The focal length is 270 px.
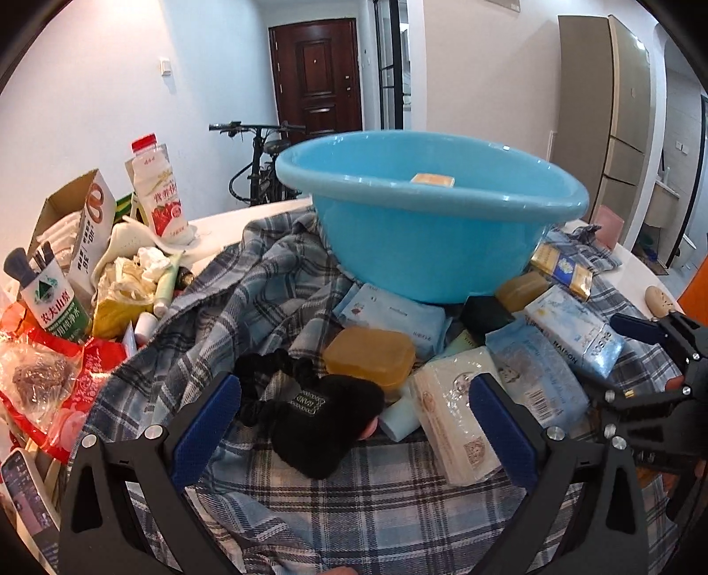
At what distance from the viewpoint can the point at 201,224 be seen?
1.391 ft

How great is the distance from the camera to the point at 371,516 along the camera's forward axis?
4.61 inches

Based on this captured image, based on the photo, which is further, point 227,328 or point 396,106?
point 396,106

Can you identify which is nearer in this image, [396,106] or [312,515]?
[312,515]

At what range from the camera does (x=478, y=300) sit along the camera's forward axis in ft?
0.66

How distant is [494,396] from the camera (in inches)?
3.34

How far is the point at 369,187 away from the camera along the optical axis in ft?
0.43

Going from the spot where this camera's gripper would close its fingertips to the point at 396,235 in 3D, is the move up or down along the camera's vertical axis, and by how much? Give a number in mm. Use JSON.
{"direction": "up", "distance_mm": 74}

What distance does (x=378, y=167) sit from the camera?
0.34m

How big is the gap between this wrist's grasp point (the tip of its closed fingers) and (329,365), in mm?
51

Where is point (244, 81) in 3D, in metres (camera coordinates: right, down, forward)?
(-0.954, -1.887, 1.697)

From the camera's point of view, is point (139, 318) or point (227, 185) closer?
point (139, 318)

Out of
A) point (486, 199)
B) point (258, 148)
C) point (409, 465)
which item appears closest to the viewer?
point (486, 199)

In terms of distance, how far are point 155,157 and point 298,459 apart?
40.1 centimetres

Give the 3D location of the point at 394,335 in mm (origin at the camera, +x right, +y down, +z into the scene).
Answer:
(29, 28, 186)

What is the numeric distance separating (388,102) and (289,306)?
2728 millimetres

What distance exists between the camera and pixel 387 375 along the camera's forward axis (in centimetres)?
16.4

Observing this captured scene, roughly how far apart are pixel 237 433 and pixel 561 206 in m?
0.24

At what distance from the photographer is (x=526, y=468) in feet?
0.18

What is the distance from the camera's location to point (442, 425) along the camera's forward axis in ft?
0.43

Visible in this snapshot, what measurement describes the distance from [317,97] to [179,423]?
4049 millimetres

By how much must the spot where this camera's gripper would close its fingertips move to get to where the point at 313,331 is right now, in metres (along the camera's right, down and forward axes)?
(-0.029, -0.008, 0.071)

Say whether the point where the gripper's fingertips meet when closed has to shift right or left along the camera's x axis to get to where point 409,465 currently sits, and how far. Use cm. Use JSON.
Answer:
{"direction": "right", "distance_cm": 3.5}

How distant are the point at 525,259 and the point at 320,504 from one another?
0.767ft

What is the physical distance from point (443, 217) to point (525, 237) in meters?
0.07

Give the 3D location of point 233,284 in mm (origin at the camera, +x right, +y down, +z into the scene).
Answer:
(-101, -10, 214)

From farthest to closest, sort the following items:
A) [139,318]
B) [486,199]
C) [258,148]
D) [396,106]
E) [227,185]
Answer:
[396,106] → [227,185] → [258,148] → [139,318] → [486,199]
